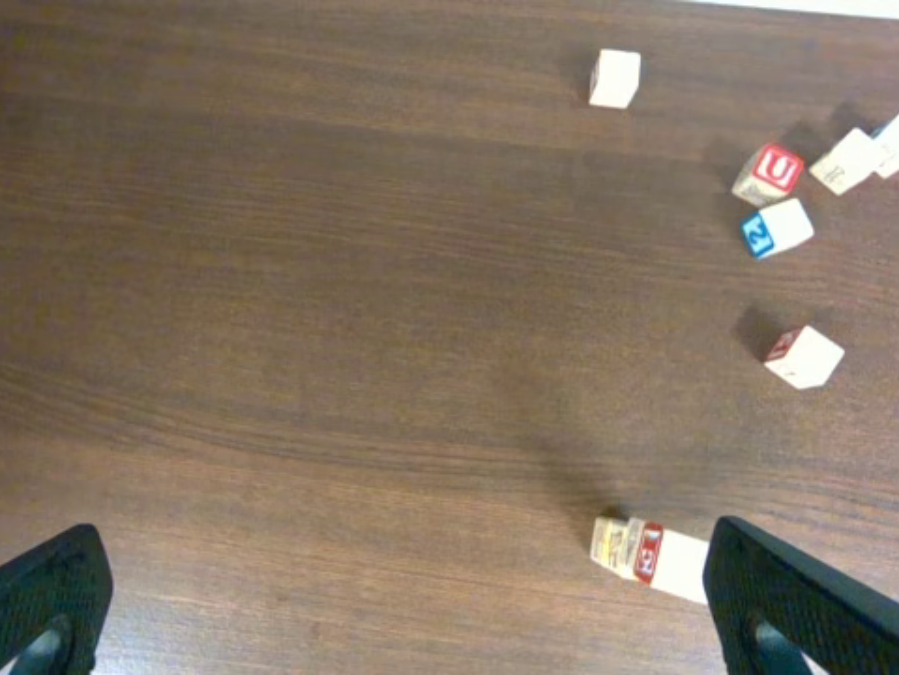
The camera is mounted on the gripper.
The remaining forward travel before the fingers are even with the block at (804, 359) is 29.9 cm.
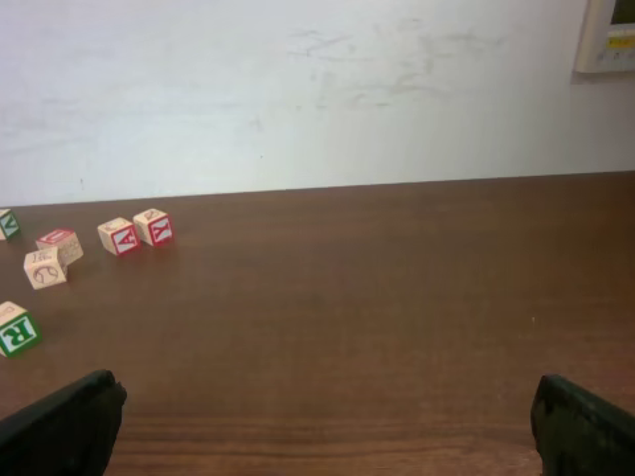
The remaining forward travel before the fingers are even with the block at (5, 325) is 21.2 cm.
